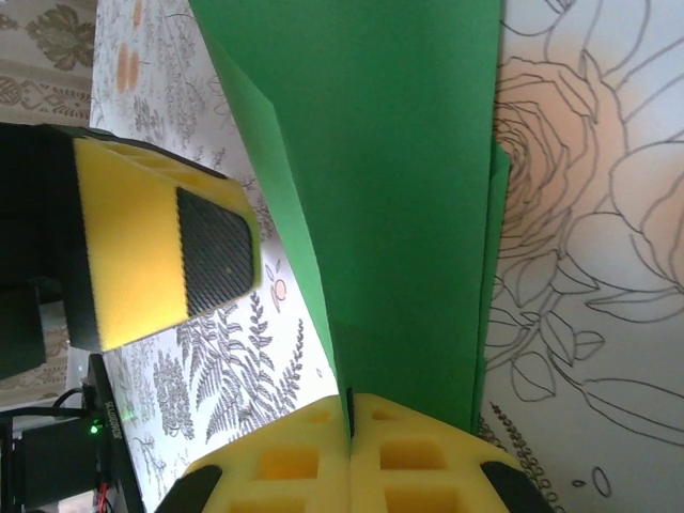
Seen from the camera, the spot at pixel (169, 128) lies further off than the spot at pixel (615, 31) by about 17.7 centimetres.
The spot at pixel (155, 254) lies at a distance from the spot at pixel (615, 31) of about 10.0 centimetres.
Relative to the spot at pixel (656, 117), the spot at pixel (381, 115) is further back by 3.0 centimetres.
